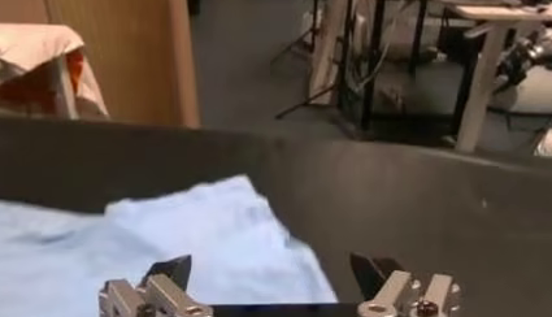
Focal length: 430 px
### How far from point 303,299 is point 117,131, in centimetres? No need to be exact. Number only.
40

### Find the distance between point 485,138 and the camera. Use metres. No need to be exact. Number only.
2.41

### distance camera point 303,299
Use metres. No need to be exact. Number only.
0.36

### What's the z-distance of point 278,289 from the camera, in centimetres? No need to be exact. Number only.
37

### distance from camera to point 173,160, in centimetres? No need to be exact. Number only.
56

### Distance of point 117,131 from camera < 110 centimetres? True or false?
true

